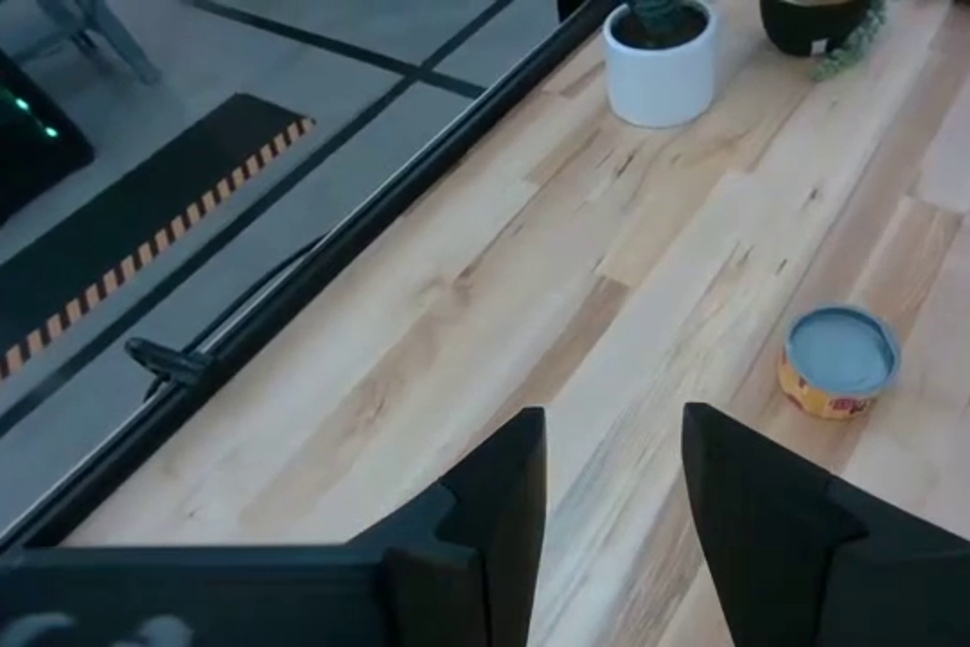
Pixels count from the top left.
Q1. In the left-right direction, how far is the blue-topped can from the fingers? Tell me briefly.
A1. 159 millimeters right, roughly.

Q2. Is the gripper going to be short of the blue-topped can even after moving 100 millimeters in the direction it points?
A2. yes

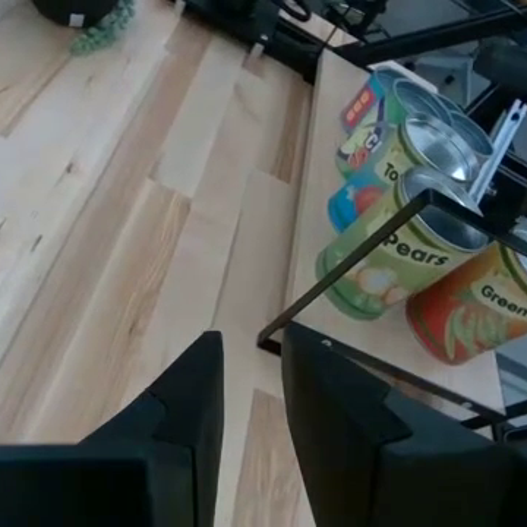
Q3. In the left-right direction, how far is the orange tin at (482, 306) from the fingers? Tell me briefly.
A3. 182 millimeters right, roughly.

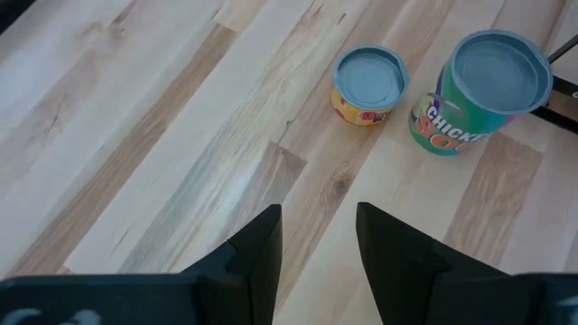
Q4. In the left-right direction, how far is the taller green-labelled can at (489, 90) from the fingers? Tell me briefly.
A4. 122 millimeters right, roughly.

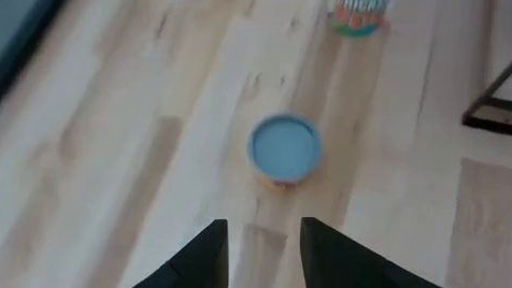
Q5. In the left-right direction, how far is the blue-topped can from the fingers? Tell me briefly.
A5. 37 millimeters right, roughly.

